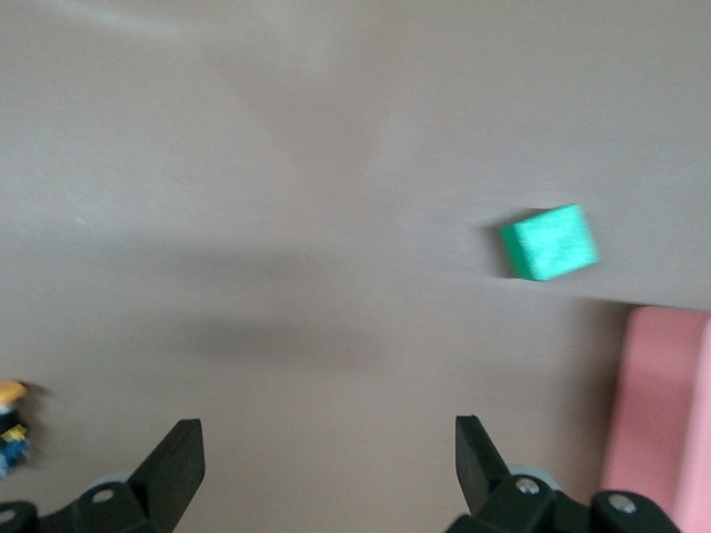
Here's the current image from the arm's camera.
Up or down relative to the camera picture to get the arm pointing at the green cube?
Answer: Up.
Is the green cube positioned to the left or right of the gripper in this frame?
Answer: Right.
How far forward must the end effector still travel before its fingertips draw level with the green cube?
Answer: Approximately 177 mm.
